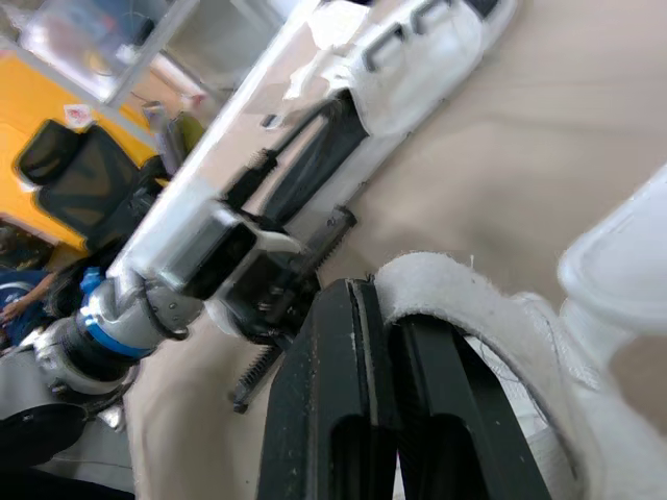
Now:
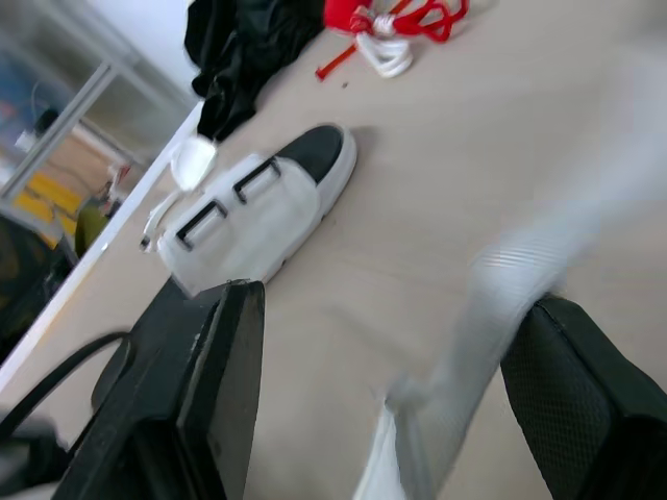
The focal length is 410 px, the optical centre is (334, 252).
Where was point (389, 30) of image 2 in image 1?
out of view
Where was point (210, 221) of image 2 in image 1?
[392, 45]
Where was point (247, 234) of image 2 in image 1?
[418, 65]
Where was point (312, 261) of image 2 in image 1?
[470, 99]
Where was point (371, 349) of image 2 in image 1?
[557, 145]
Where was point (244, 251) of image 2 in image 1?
[414, 81]
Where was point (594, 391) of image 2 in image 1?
on the gripper
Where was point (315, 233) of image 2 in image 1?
[471, 76]
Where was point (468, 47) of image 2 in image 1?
out of view
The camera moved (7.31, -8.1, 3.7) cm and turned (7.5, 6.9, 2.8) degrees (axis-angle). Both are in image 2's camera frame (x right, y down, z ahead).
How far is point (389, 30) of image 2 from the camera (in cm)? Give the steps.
Same point in image 1: out of view, so can't triangulate
Estimated depth: about 35.1 cm
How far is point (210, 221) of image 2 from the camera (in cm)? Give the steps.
Same point in image 1: (392, 45)
Lens distortion: small
Corrected for the turn = (392, 45) rotated by (-7.5, -6.9, -2.8) degrees = (332, 109)
Shift in x = 332 - 210 = 122 px
Pixels from centre = 332 - 334 = -2 px
Depth = (focal length * move right - pixels from centre * move ahead) / shift = (410 * 7.31 - (-2) * 3.7) / 122 = (2997.1 - (-7.4)) / 122 = 3004.5 / 122 = 24.6 cm
